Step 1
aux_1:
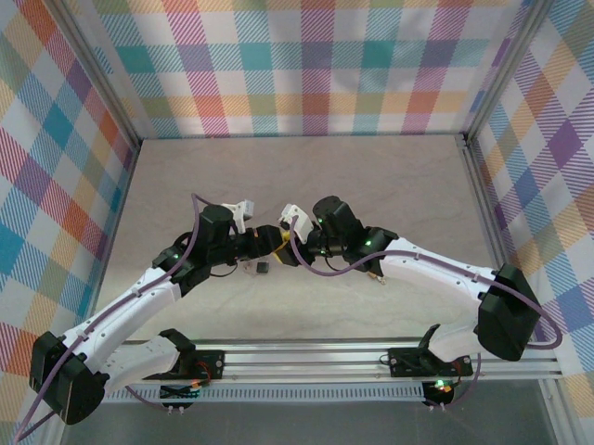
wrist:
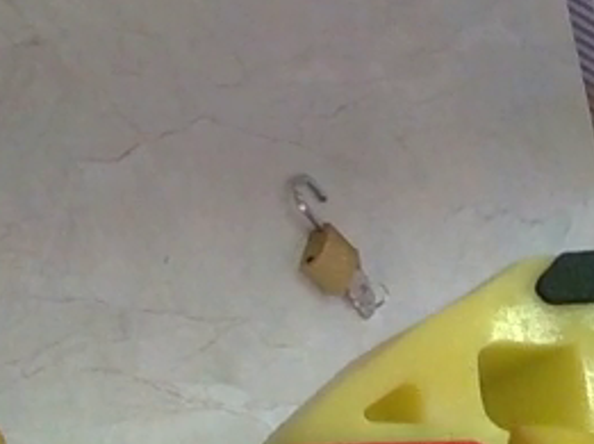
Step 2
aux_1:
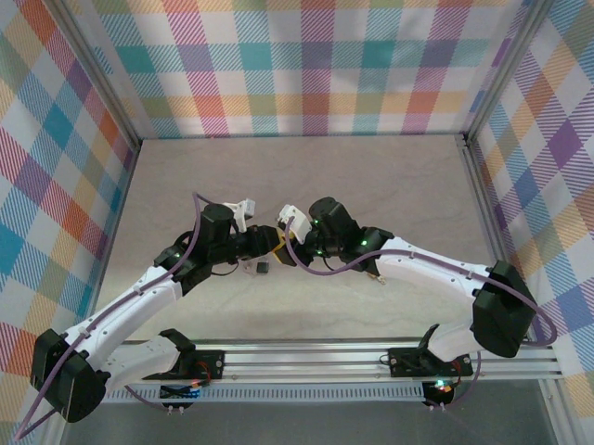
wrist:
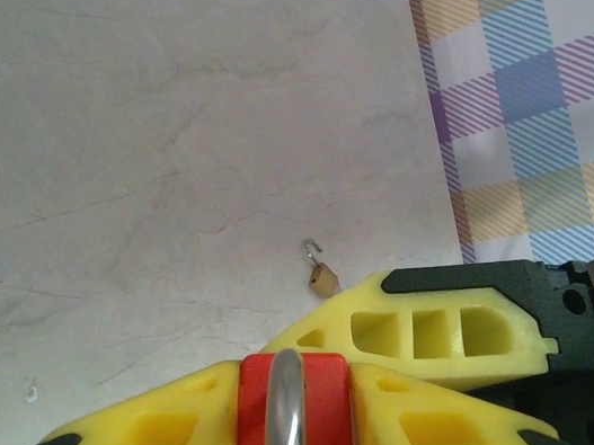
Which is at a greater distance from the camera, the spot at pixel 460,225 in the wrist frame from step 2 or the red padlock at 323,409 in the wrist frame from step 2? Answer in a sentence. The spot at pixel 460,225 in the wrist frame from step 2 is further away.
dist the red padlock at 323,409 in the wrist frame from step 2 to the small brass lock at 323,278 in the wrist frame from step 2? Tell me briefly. Roughly 0.325 meters.
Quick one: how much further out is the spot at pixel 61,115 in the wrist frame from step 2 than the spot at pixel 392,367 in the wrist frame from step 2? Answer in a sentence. The spot at pixel 61,115 in the wrist frame from step 2 is farther by 0.163 meters.
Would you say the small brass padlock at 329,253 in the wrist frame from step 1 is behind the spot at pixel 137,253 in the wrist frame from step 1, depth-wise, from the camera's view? Yes.
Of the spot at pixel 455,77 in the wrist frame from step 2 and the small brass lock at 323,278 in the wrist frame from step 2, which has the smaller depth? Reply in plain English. Should be the small brass lock at 323,278 in the wrist frame from step 2.
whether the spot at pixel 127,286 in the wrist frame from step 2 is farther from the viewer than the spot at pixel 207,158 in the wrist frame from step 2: No.
